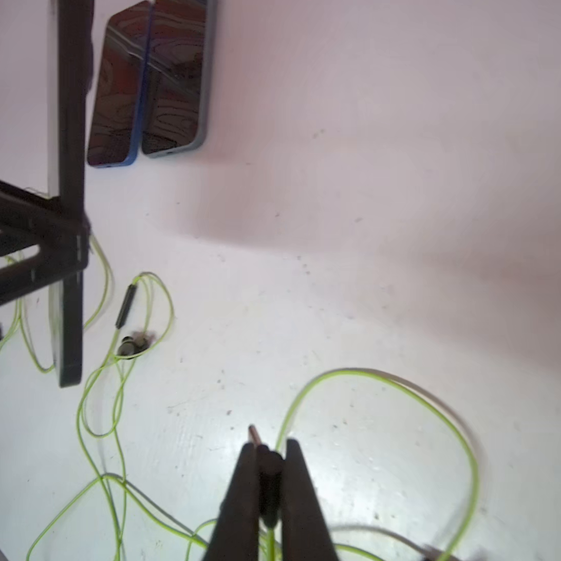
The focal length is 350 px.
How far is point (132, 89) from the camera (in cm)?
32.9
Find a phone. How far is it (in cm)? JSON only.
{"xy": [111, 149], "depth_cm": 33.3}
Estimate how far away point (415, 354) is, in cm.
18.4
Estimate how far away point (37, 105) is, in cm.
43.7
